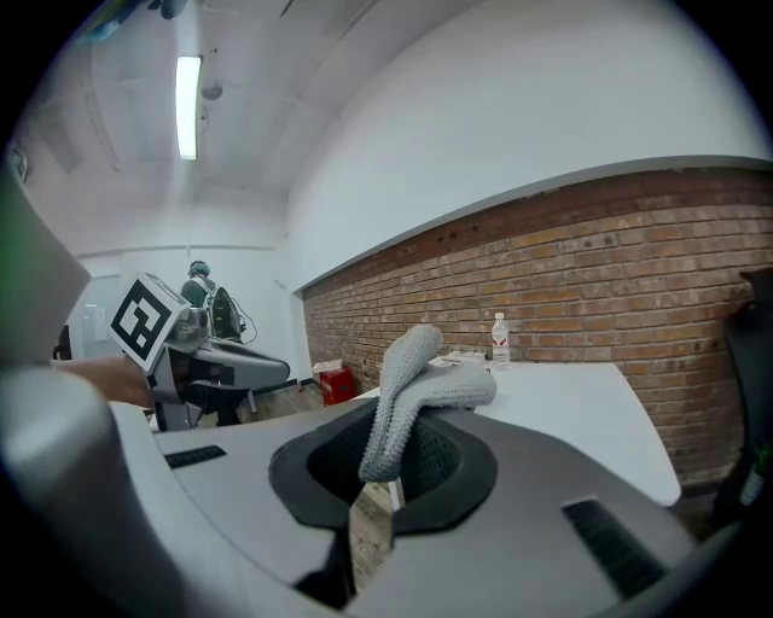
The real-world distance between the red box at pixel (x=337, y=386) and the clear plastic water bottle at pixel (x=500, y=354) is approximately 1.332 meters.
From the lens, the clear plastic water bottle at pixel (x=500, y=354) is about 0.624 meters away.
